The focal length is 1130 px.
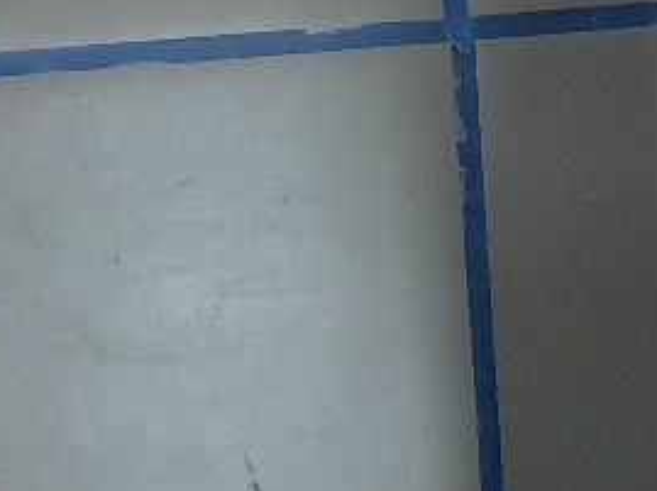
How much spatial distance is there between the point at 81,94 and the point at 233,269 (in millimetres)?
96

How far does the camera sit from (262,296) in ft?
1.597

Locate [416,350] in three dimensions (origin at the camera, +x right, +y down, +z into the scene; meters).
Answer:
(0.038, 0.045, 0.489)

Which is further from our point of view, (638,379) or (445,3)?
(638,379)

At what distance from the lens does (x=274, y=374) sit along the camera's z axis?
495mm

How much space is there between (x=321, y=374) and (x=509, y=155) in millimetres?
125

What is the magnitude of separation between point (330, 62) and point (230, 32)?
0.042 m

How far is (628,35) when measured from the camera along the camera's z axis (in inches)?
17.88

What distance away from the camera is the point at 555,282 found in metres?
0.480

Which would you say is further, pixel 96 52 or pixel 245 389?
pixel 245 389

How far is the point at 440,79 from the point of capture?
1.515 feet

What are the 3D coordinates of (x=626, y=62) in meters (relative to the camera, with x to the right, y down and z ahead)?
(0.123, -0.076, 0.457)

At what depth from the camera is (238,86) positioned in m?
0.466

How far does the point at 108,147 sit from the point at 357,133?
103 mm

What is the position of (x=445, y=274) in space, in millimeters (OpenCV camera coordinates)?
(50, 12, 481)

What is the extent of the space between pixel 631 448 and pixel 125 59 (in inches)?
10.77

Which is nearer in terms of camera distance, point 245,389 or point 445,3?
point 445,3

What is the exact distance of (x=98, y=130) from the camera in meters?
0.473

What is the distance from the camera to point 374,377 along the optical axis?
49.3cm

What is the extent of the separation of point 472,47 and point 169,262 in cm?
15.6

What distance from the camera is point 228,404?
0.499 meters
